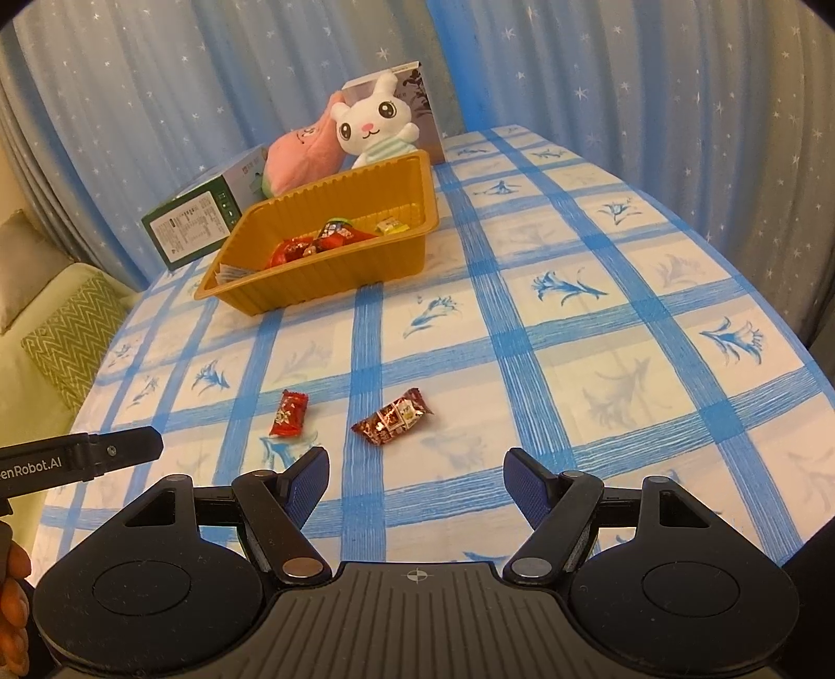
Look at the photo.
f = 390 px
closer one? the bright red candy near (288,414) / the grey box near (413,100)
the bright red candy
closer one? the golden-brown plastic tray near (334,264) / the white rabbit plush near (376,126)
the golden-brown plastic tray
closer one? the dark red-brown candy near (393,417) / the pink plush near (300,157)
the dark red-brown candy
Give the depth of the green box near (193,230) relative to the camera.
597 mm
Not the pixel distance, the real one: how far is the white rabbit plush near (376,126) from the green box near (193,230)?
374 mm
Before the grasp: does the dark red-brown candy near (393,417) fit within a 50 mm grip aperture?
yes
